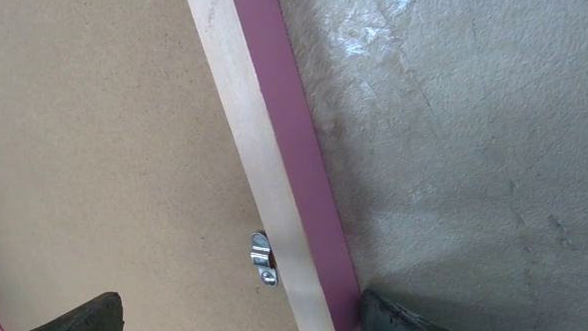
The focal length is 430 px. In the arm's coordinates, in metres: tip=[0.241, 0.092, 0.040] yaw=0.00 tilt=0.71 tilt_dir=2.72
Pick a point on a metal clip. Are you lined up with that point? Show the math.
Metal clip: pixel (263, 265)
Going straight down, the gripper lands at: (273, 267)
Gap right in the picture: about -0.005 m
Gap up in the picture: about -0.001 m
Picture right, in the arm's axes = (cos(yaw), sin(yaw)) = (cos(0.00), sin(0.00)) = (1.000, 0.000)
Picture up, in the arm's axes = (-sin(yaw), cos(yaw)) = (0.000, 1.000)
Move = gap right * picture right + gap up * picture up = -0.005 * (1.000, 0.000) + (-0.001) * (0.000, 1.000) = (-0.005, -0.001) m
Target = tip + move = (0.241, 0.092) + (-0.005, -0.001) = (0.236, 0.091) m
Length of the move = sqrt((-0.005)^2 + (-0.001)^2) = 0.005 m
Lined up (within 0.02 m)? 0.005 < 0.02, so yes
